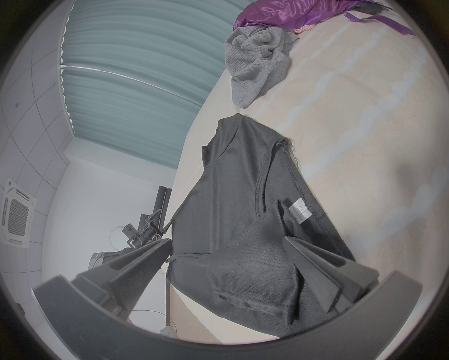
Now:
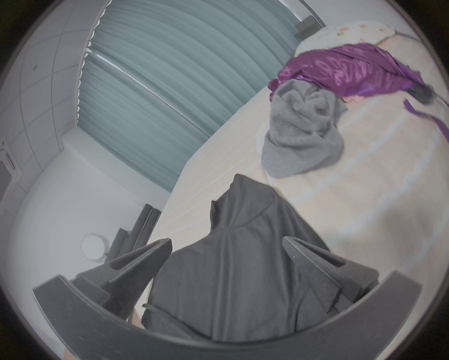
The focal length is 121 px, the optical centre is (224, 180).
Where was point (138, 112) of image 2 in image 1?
[128, 102]
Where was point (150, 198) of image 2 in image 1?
[162, 179]
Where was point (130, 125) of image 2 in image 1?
[125, 117]
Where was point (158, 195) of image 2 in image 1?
[169, 174]
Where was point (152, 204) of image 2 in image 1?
[166, 185]
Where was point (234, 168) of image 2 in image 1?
[219, 117]
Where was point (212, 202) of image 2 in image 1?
[203, 147]
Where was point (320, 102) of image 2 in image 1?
[261, 36]
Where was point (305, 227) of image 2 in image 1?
[261, 127]
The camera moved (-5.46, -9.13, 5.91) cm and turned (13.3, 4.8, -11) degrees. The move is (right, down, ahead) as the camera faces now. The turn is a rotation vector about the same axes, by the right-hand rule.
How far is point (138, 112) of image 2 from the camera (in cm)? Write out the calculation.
Same point in image 1: (128, 102)
Lens distortion: too large to triangulate
Depth by eye ≈ 131.0 cm
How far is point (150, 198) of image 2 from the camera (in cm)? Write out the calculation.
Same point in image 1: (162, 179)
Lens distortion: too large to triangulate
Depth by eye ≈ 210.0 cm
